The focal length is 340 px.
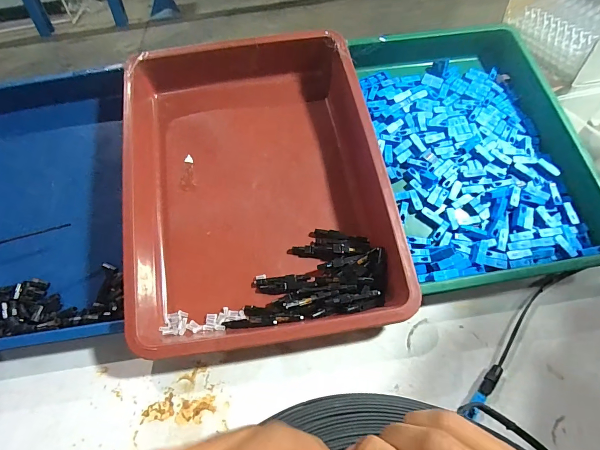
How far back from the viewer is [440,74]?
466 millimetres

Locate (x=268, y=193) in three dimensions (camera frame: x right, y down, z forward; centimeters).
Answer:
(-3.9, -3.6, 39.3)

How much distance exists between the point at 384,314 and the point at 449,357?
0.240ft

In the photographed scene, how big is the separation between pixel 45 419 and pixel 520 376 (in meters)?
0.41

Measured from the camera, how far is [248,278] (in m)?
0.36

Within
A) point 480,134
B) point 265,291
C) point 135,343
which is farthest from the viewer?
point 480,134

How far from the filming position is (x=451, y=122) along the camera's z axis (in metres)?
0.44

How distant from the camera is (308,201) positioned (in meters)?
0.39

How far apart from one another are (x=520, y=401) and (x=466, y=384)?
41 mm

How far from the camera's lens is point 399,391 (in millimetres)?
306

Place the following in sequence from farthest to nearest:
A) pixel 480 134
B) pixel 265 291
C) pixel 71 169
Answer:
pixel 480 134 → pixel 71 169 → pixel 265 291

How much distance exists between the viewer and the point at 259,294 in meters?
0.35

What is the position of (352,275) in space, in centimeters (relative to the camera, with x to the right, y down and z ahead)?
(5.1, 5.2, 35.2)

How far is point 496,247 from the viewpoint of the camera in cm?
38.0

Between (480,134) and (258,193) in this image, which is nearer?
(258,193)

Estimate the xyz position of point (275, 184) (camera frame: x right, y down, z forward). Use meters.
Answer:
(-0.031, -0.048, 0.396)

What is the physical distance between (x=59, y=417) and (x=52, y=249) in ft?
0.59

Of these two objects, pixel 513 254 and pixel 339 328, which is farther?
pixel 513 254

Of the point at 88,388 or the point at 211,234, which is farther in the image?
the point at 211,234

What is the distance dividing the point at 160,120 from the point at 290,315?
0.942 ft

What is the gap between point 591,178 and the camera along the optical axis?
39.7 cm

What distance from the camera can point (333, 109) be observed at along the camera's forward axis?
434mm

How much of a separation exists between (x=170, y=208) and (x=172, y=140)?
0.305 ft
